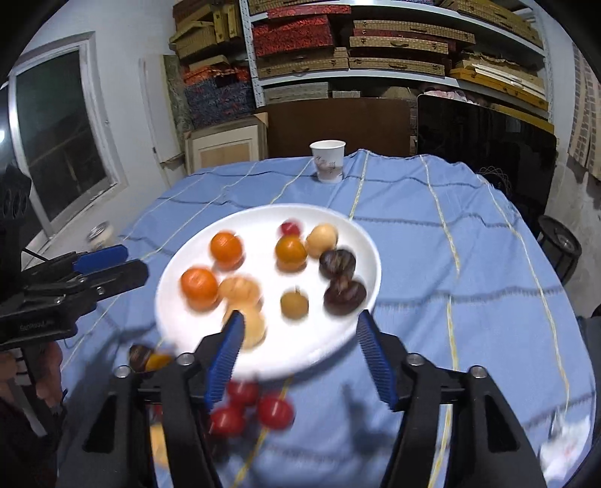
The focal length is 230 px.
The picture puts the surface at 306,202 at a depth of 42.6 cm.
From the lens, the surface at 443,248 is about 26.8 cm away.
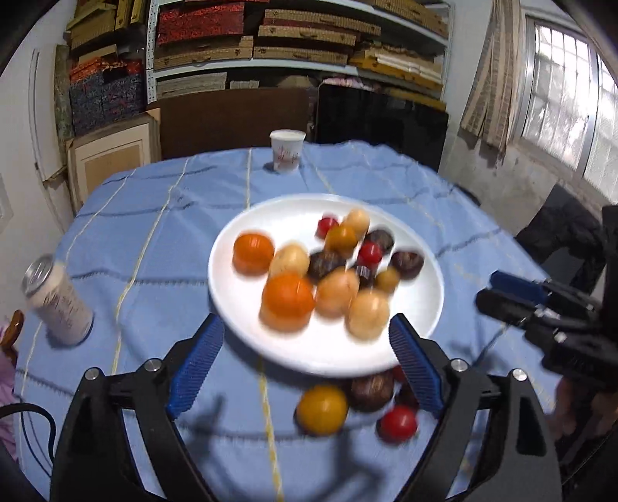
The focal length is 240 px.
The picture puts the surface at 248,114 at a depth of 108.1 cm.
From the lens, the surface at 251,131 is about 113.5 cm away.
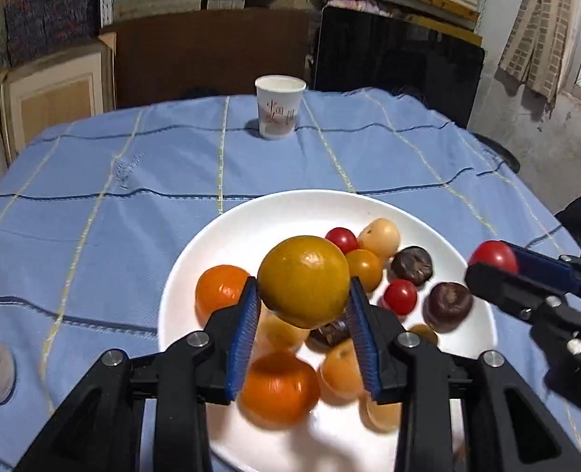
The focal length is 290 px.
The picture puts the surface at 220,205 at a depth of 30.4 cm.
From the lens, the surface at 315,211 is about 27.2 cm away.
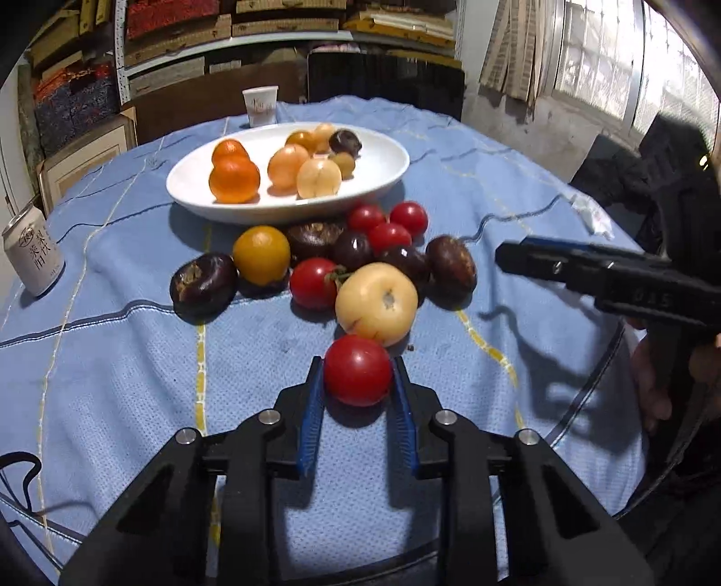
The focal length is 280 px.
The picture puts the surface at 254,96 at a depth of 40.0 cm.
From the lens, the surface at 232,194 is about 20.4 cm away.
